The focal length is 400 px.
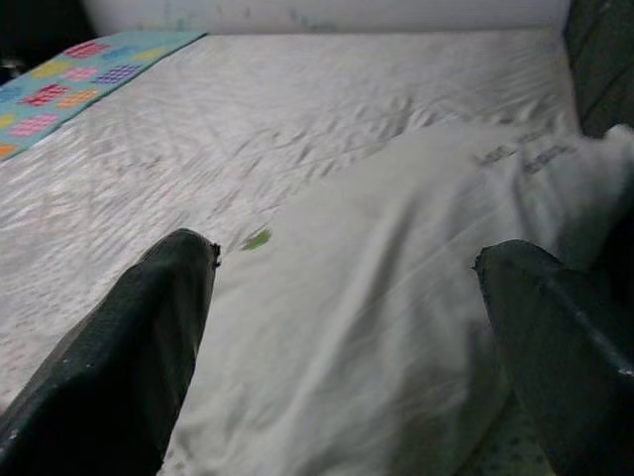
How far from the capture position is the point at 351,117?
0.89 meters

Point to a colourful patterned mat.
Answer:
[59, 99]

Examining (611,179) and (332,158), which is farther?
(332,158)

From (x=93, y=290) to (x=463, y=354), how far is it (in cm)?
53.1

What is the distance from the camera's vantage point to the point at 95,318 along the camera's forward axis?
0.206 ft

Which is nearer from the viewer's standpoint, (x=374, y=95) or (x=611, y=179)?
(x=611, y=179)

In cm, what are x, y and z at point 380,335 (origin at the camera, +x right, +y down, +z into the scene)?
(4.7, 7.6, 30.3)

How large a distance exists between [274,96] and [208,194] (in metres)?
0.41

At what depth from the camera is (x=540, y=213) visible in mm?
385

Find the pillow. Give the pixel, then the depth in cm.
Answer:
(396, 328), 30.7 cm

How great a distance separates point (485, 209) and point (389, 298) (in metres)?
0.14

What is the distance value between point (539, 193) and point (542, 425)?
37.2cm

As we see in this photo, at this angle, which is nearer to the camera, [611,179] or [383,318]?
[383,318]

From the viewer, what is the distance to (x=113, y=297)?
0.220ft

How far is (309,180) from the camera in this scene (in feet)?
2.42

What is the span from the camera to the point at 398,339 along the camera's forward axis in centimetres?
30.2

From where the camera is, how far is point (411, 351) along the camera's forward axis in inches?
11.69

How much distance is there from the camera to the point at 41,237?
2.350 ft

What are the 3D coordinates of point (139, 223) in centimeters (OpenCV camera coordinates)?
(-31.1, -1.9, 70.4)
